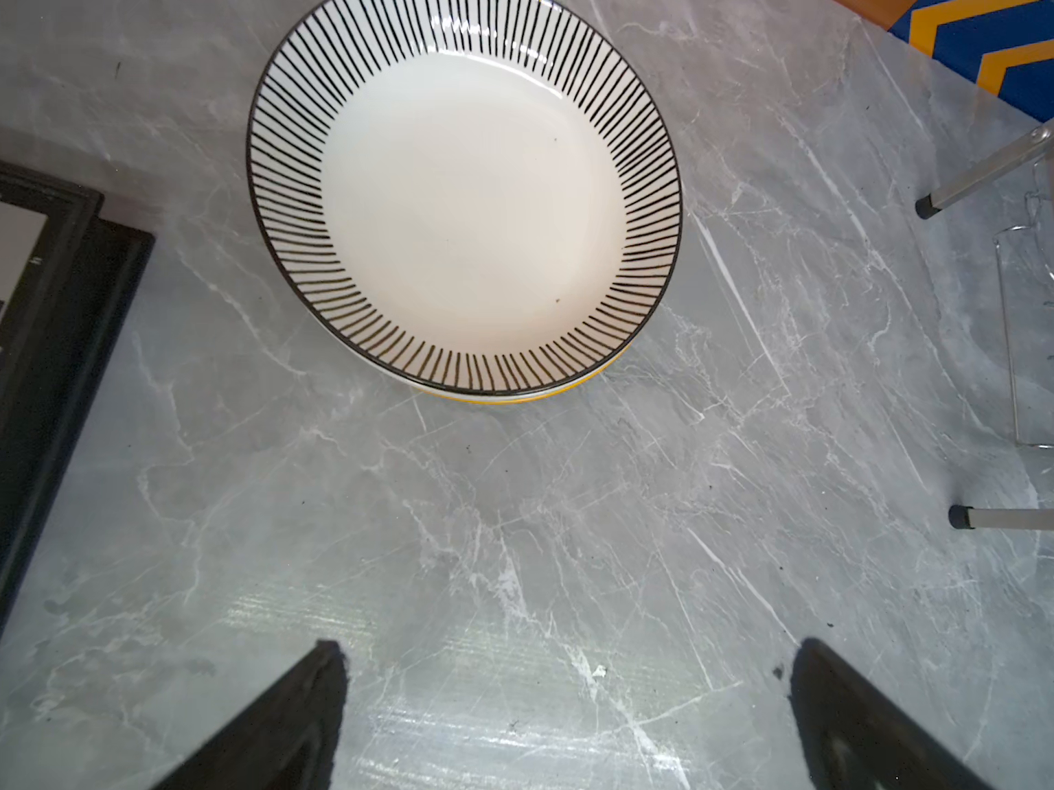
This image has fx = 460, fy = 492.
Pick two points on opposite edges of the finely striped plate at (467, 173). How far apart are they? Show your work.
Actual size ≈ 20.0 cm
Edge pixels: (253, 201), (680, 201)
Size in pixels = 680 - 253 = 427 px
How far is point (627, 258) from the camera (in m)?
0.256
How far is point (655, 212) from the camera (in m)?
0.253
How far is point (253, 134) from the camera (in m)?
0.193
